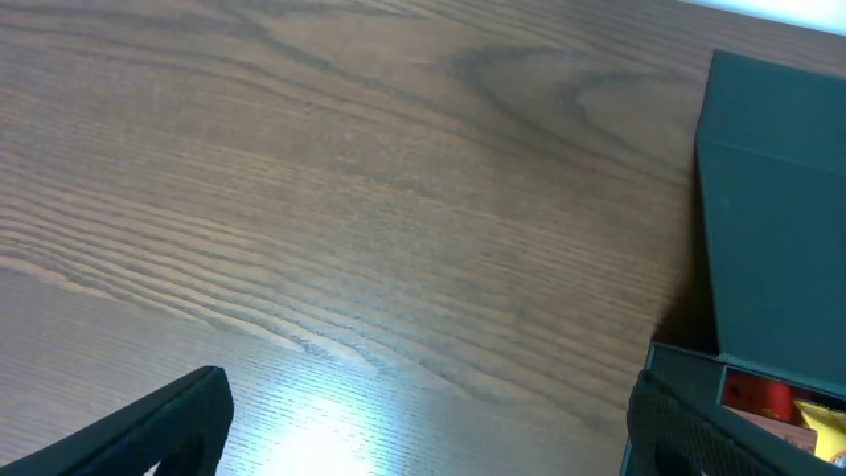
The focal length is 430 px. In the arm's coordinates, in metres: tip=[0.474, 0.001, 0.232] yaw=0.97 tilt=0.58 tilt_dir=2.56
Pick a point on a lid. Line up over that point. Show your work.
Lid: at (771, 134)
Where the gripper would land: (427, 319)
Gap right in the picture: about 0.274 m
Gap up in the picture: about 0.149 m
Picture right, in the arm's axes = (cos(yaw), sin(yaw)) = (cos(0.97), sin(0.97)) = (0.565, 0.825)
Picture up, in the arm's axes = (-sin(yaw), cos(yaw)) = (-0.825, 0.565)
Move = gap right * picture right + gap up * picture up = 0.274 * (0.565, 0.825) + 0.149 * (-0.825, 0.565) = (0.032, 0.310) m
Goal = tip + move = (0.474, 0.001) + (0.032, 0.310) = (0.506, 0.311) m
Length of the move = sqrt(0.032^2 + 0.310^2) = 0.312 m
Lined up before moving (within 0.02 m)? 0.312 >= 0.02, so no
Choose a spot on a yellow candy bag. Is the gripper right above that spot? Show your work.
Yellow candy bag: at (824, 418)
Where the gripper would land: (427, 319)
Gap right in the picture: about 0.266 m
Gap up in the picture: about -0.060 m
Picture right, in the arm's axes = (cos(yaw), sin(yaw)) = (cos(0.97), sin(0.97)) = (0.565, 0.825)
Picture up, in the arm's axes = (-sin(yaw), cos(yaw)) = (-0.825, 0.565)
Move = gap right * picture right + gap up * picture up = 0.266 * (0.565, 0.825) + (-0.060) * (-0.825, 0.565) = (0.200, 0.186) m
Goal = tip + move = (0.474, 0.001) + (0.200, 0.186) = (0.674, 0.187) m
Length of the move = sqrt(0.200^2 + 0.186^2) = 0.273 m
Lined up (within 0.02 m)? 0.273 >= 0.02, so no
